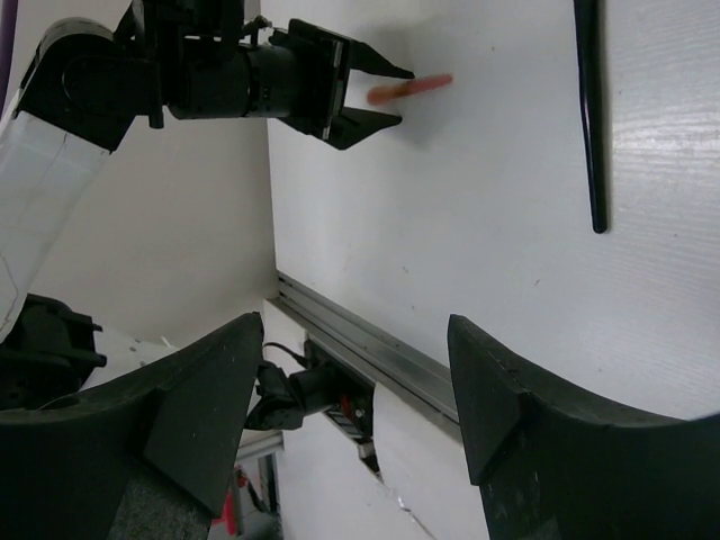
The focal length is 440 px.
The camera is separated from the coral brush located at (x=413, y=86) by 413 mm.
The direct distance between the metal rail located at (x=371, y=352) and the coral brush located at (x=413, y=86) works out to 318 mm.
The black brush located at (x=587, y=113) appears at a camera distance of 266 mm.
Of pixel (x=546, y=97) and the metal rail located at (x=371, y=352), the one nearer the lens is pixel (x=546, y=97).
